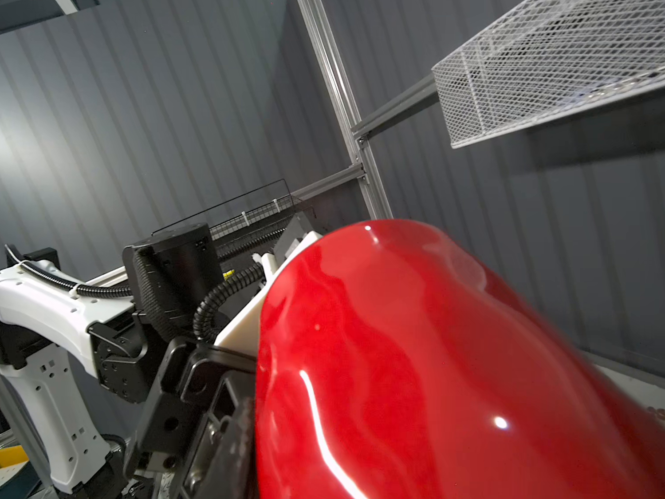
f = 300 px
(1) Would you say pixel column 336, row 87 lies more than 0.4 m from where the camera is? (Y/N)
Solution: Y
